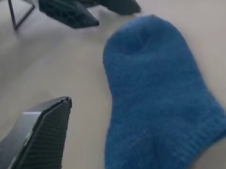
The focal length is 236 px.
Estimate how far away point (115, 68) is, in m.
0.225
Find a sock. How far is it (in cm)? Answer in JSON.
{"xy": [153, 115], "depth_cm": 17.8}
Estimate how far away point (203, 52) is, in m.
0.217
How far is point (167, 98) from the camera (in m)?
0.184
